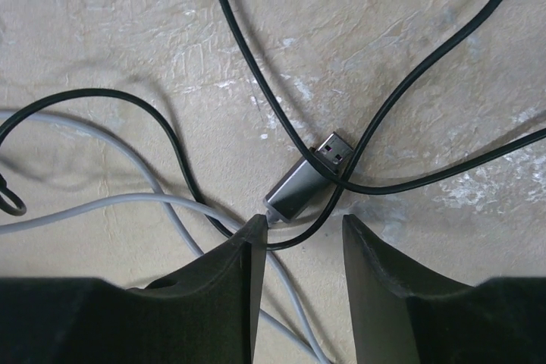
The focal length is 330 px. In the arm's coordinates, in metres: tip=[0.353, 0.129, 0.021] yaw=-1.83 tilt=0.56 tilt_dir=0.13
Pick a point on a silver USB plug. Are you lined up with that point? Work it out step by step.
Silver USB plug: pixel (302, 182)
Where the gripper would land: (309, 211)
Offset right in the picture ≈ -0.001 m
Offset up in the picture ≈ 0.017 m
Picture right, in the arm's axes = (cos(yaw), sin(yaw)) = (cos(-1.83), sin(-1.83)) = (-0.256, -0.967)
Picture up, in the arm's axes = (-sin(yaw), cos(yaw)) = (0.967, -0.256)
Move = offset right × picture right + offset up × picture up = -0.001 × (-0.256, -0.967) + 0.017 × (0.967, -0.256) = (0.017, -0.003) m
Target = tip + move = (0.353, 0.129) + (0.017, -0.003) = (0.370, 0.126) m
Distance to move = √(0.017² + (-0.003)²) = 0.017 m
Lined up (within 0.02 m)? 0.017 < 0.02, so yes
